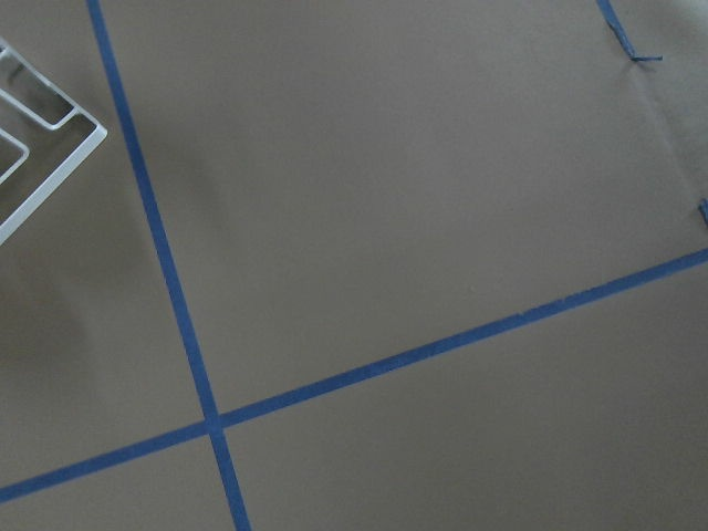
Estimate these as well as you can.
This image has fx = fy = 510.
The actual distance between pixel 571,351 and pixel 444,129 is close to 18 centimetres.
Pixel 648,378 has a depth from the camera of 36 centimetres.
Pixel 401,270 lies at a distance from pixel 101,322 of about 22 centimetres.
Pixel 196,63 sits 39 centimetres from the camera.
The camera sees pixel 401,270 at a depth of 37 centimetres.
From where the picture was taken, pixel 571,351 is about 36 centimetres away.
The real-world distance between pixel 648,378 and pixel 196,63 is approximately 40 centimetres.
